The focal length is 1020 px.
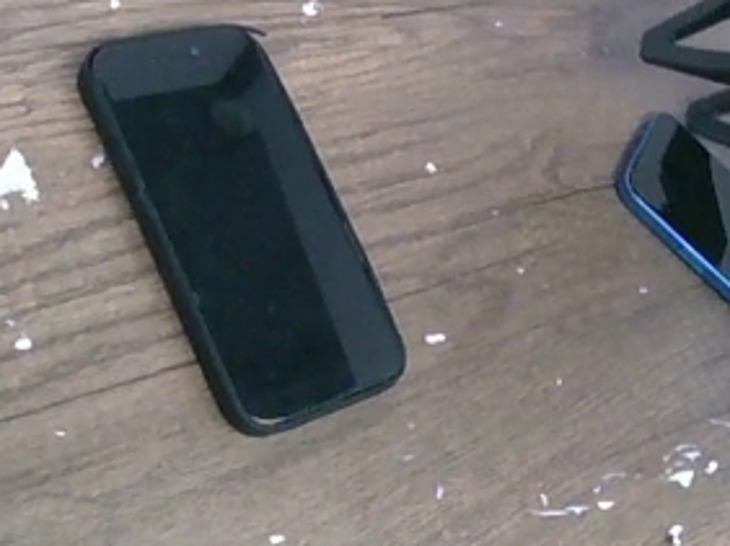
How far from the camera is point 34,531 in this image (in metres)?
0.290

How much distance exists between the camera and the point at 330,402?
1.148 feet

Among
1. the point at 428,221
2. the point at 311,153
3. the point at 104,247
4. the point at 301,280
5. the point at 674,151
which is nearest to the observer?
the point at 104,247

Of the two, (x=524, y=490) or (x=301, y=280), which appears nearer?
(x=301, y=280)

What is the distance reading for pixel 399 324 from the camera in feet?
1.281

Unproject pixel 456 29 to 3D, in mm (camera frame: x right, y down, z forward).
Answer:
(43, -114, 477)

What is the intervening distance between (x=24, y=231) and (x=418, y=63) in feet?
0.665

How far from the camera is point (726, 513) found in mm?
442

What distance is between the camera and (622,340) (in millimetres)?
451

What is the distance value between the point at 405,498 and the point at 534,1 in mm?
276

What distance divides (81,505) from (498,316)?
19.0cm

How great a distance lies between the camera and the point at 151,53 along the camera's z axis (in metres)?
0.368

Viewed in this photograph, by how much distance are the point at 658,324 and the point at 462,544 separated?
0.160 meters

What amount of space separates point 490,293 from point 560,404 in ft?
0.174

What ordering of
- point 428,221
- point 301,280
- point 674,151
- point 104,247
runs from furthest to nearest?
point 674,151 > point 428,221 > point 301,280 > point 104,247

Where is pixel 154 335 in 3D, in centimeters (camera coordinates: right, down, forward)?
(-7.0, 2.1, 33.5)

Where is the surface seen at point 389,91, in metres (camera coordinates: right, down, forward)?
(0.010, -0.078, 0.437)

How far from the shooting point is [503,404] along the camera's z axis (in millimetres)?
402

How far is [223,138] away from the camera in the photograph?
0.370 metres

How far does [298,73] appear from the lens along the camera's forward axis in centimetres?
41.5

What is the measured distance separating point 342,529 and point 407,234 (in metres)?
0.124

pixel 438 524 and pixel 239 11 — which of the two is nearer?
pixel 438 524

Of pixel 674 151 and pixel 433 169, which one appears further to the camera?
pixel 674 151
